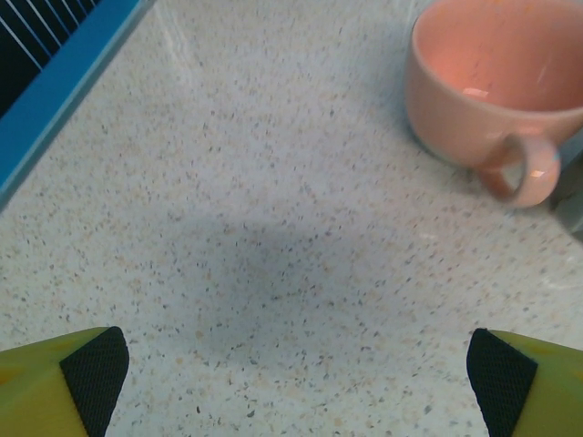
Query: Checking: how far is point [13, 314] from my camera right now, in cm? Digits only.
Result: 22.0
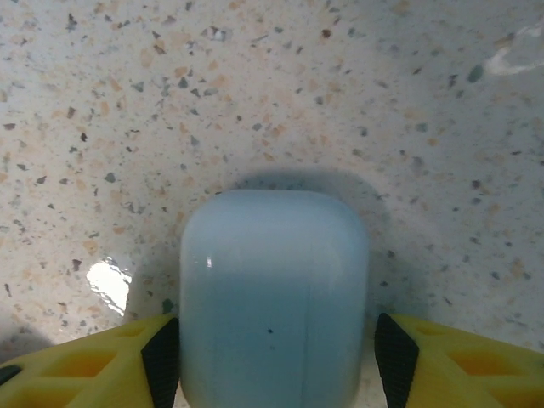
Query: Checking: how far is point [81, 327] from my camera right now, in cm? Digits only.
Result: 9.3
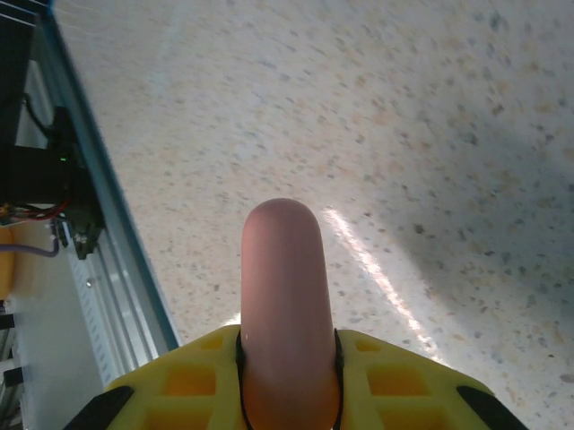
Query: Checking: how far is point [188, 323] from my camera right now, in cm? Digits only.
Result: 24.7
